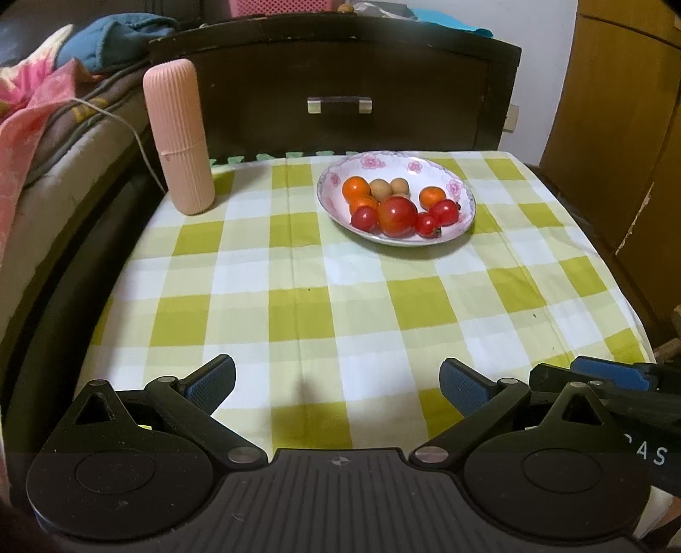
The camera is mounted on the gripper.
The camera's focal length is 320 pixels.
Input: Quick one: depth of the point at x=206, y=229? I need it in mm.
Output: 341
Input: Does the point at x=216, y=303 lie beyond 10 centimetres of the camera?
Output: yep
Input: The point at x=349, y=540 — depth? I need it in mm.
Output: 38
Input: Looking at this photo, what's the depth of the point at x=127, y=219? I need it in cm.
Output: 33.4
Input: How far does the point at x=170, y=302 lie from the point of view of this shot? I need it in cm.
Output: 27.2
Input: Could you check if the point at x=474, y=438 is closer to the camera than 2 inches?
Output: nope
